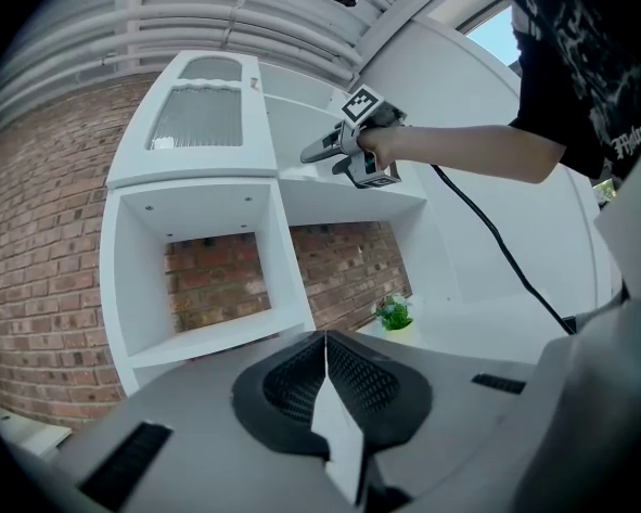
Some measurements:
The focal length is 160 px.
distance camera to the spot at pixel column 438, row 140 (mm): 163
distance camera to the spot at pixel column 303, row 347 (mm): 85
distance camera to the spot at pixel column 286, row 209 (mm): 427
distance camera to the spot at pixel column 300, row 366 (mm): 80
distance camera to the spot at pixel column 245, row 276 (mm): 498
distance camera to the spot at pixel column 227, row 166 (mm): 227
